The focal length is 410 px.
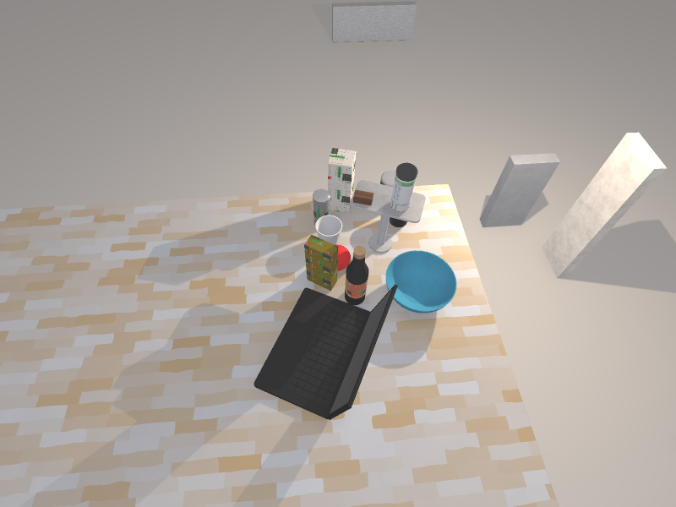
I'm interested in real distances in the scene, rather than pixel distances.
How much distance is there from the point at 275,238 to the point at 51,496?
0.825 metres

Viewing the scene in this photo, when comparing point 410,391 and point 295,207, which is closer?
point 410,391

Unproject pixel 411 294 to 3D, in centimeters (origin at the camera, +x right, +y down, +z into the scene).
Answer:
(21.3, 11.9, 118.2)

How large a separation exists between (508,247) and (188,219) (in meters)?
1.906

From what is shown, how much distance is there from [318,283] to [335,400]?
34.0cm

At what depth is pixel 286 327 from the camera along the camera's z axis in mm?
1107

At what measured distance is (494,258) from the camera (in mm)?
2418

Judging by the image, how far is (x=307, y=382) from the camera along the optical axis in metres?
1.023

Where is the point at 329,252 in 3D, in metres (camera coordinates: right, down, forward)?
(-0.021, -0.003, 1.049)

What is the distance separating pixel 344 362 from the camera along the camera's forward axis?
1054 millimetres

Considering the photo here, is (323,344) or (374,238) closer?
(323,344)

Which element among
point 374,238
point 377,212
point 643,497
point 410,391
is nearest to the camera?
point 410,391

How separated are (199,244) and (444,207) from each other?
2.668 ft

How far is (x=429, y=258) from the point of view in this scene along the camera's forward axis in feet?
3.921

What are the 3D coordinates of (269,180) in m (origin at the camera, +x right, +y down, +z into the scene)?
(-0.468, -0.496, 2.753)

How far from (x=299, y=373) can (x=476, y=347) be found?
0.479 meters

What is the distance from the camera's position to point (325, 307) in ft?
3.754

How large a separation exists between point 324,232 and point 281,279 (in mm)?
207

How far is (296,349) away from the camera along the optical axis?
1.072 meters

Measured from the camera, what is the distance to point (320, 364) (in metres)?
1.049

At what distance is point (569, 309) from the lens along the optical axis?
2233mm

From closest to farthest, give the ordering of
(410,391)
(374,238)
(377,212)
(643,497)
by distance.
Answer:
(410,391), (377,212), (374,238), (643,497)

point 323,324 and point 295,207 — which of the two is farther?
point 295,207
